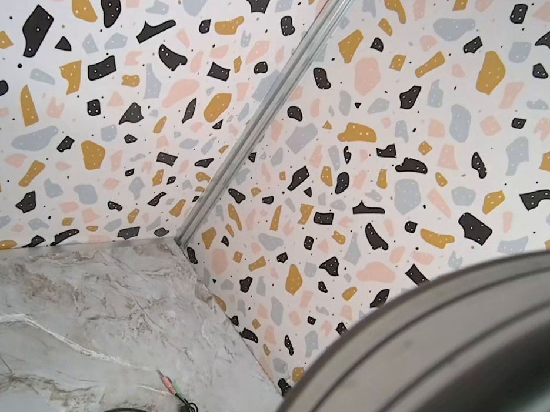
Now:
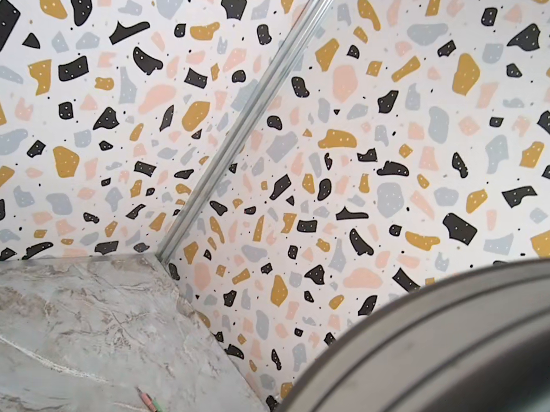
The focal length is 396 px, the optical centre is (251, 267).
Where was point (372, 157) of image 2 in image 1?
[391, 152]
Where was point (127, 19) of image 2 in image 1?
[154, 18]
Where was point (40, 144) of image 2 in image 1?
[69, 140]
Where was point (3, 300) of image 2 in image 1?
[35, 286]
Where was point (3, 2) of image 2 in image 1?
[38, 9]
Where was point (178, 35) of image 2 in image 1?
[203, 31]
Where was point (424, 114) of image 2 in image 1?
[446, 111]
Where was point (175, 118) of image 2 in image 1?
[197, 110]
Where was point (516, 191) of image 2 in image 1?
[534, 194]
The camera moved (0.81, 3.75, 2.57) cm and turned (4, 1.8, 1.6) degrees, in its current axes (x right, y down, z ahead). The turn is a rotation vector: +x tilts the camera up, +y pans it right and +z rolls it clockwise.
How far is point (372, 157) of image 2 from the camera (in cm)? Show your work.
In image 1: (391, 152)
Lens distortion: small, but non-square pixels can throw off triangulation
Estimated depth ≈ 75.1 cm
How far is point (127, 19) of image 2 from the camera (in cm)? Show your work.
In image 1: (154, 18)
Lens distortion: small, but non-square pixels can throw off triangulation
Estimated depth ≈ 55.1 cm
